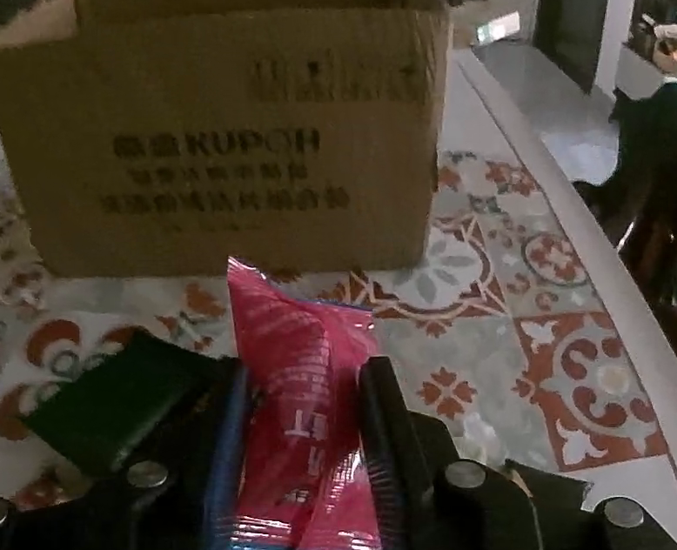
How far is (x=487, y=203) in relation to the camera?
37.3 cm

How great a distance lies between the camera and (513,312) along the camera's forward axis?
290mm

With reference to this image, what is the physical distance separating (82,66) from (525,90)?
2.75 meters

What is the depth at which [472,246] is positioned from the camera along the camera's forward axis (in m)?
0.34

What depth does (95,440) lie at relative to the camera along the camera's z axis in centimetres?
19.1

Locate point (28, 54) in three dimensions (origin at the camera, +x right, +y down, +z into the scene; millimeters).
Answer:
(-144, -101, 205)

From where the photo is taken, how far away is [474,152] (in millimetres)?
431

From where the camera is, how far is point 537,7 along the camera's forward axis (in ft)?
10.08

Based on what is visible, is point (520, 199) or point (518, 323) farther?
point (520, 199)

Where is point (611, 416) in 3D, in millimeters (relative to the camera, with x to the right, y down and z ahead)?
(135, 72, 235)

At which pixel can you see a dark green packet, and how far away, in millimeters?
[114, 405], 211 millimeters

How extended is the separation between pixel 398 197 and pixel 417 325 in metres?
0.07

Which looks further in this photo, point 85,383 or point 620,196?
point 620,196

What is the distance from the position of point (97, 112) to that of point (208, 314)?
0.12 metres

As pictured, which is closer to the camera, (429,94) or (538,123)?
(429,94)

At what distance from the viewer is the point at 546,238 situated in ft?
1.12

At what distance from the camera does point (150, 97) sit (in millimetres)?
228

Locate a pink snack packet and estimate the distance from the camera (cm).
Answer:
(305, 387), 11.4 cm

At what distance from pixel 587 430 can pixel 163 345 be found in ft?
0.69
